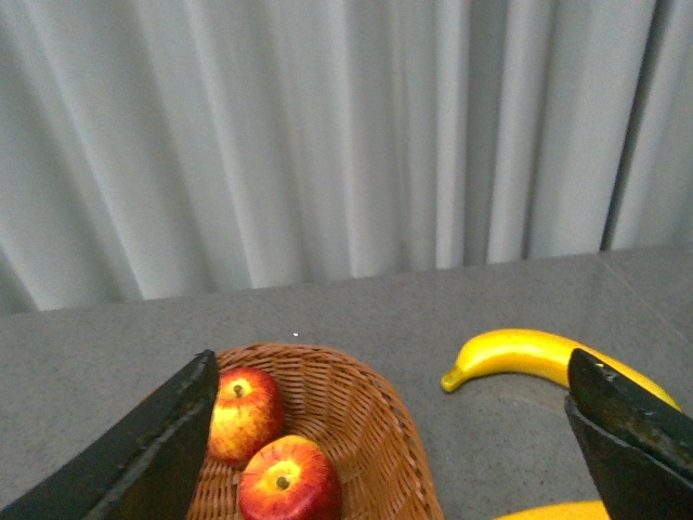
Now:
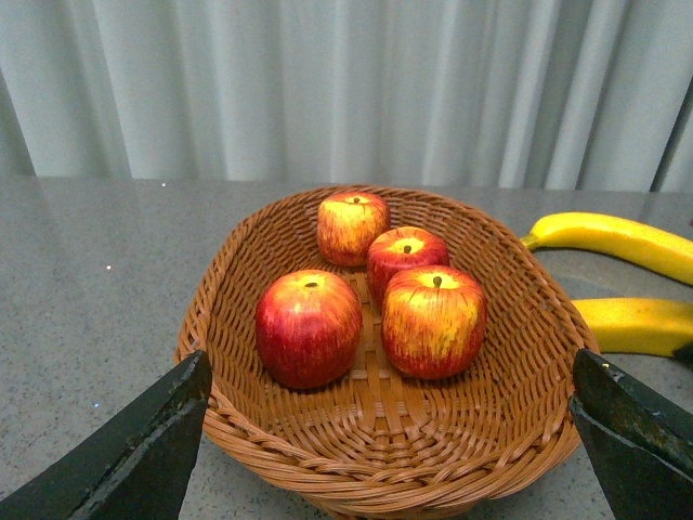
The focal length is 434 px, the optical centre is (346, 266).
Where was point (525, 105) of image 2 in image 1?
[449, 185]
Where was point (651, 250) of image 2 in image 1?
hidden
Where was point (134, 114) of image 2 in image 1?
[25, 250]
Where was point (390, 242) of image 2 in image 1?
[263, 469]
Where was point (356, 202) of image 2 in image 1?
[237, 394]
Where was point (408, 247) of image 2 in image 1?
[282, 479]
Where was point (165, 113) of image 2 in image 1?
[60, 242]
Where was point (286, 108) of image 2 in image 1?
[192, 218]
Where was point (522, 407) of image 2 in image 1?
out of view
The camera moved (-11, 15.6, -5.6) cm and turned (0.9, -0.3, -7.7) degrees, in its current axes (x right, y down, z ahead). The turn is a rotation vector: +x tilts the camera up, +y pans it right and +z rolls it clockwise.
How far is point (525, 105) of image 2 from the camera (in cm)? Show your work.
Match in image 1: (449, 185)
Lens distortion: small
Corrected for the turn = (449, 185) rotated by (-0.9, 0.3, 7.7) degrees = (461, 207)
Disparity in y = 207 − 105 = 102 px
Pixels from centre = 207 − 266 = -59 px
Depth = (focal length × move down − pixels from centre × move ahead) / disparity = (434 × 15.6 − (-59) × (-5.6)) / 102 = (6770.4 − 330.4) / 102 = 6440 / 102 = 63.1 cm
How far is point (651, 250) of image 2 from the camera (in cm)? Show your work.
Match in image 1: hidden, so can't triangulate
Depth ≈ 44.3 cm
